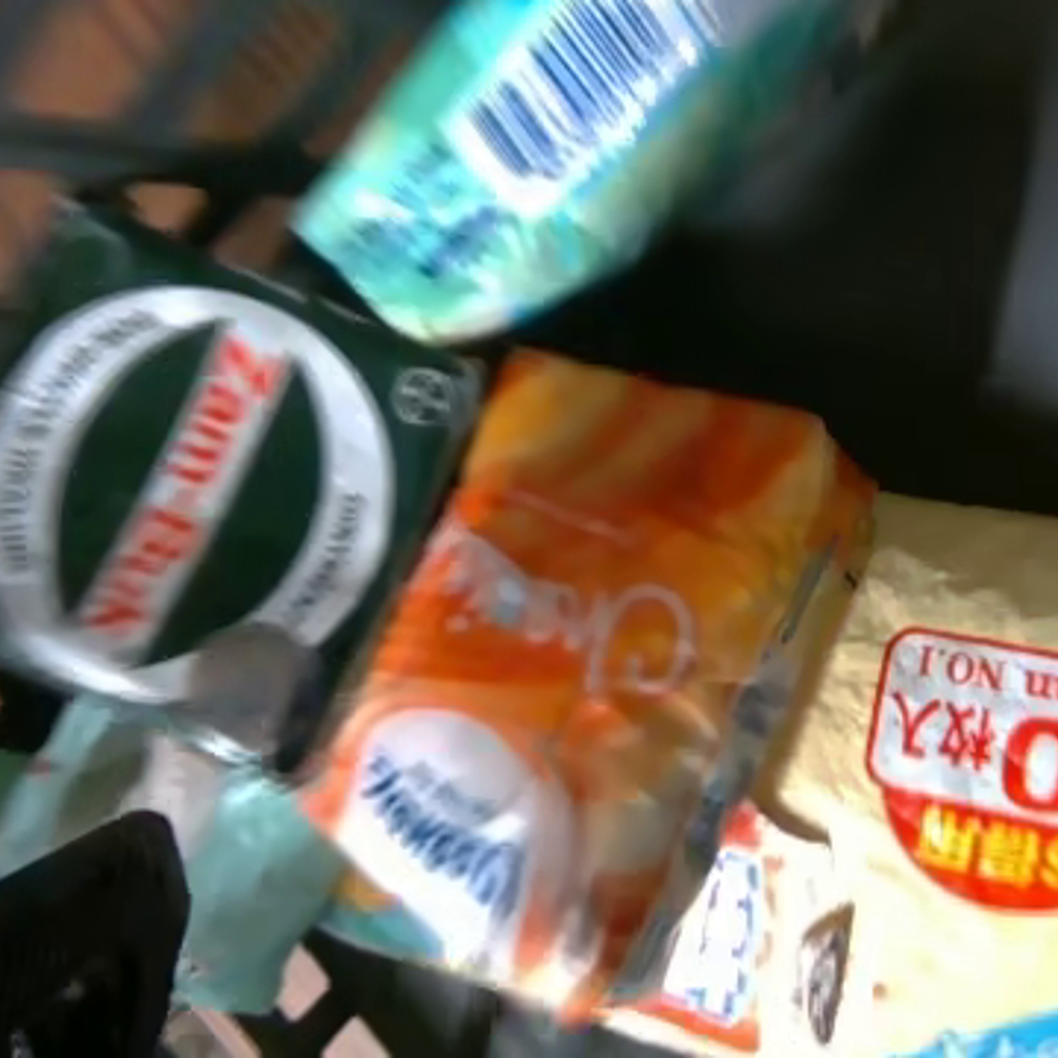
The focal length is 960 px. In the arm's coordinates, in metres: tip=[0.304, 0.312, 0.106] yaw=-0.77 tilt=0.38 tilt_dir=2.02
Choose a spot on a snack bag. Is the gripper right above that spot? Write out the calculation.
Snack bag: at (595, 650)
Going straight down, the gripper lands at: (688, 775)
Error right in the picture ≈ -0.013 m
Error up in the picture ≈ 0.012 m
Picture right, in the arm's axes = (cos(yaw), sin(yaw)) = (cos(-0.77), sin(-0.77)) = (0.718, -0.696)
Picture up, in the arm's axes = (-sin(yaw), cos(yaw)) = (0.696, 0.718)
Move = error right * picture right + error up * picture up = -0.013 * (0.718, -0.696) + 0.012 * (0.696, 0.718) = (-0.001, 0.018) m
Goal = tip + move = (0.304, 0.312) + (-0.001, 0.018) = (0.303, 0.330) m
Length of the move = sqrt((-0.001)^2 + 0.018^2) = 0.018 m
Lined up (within 0.02 m)? 0.018 < 0.02, so yes
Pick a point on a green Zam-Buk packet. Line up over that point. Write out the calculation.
Green Zam-Buk packet: at (189, 495)
Going straight down, the gripper lands at: (688, 775)
Error right in the picture ≈ -0.075 m
Error up in the picture ≈ 0.024 m
Picture right, in the arm's axes = (cos(yaw), sin(yaw)) = (cos(-0.77), sin(-0.77)) = (0.718, -0.696)
Picture up, in the arm's axes = (-sin(yaw), cos(yaw)) = (0.696, 0.718)
Move = error right * picture right + error up * picture up = -0.075 * (0.718, -0.696) + 0.024 * (0.696, 0.718) = (-0.037, 0.069) m
Goal = tip + move = (0.304, 0.312) + (-0.037, 0.069) = (0.267, 0.381) m
Length of the move = sqrt((-0.037)^2 + 0.069^2) = 0.078 m
Lined up already (within 0.02 m)? 0.078 >= 0.02, so no
